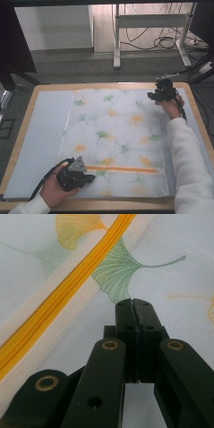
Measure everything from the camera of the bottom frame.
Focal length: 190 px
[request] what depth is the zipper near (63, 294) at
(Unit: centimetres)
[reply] ~15.1 centimetres.
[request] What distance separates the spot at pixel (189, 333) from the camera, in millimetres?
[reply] ~141 millimetres.
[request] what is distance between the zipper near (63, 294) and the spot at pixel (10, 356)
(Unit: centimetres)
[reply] ~5.7 centimetres.
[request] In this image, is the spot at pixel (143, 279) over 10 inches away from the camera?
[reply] No.
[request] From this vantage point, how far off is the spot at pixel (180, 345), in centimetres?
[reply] ~7.5 centimetres.
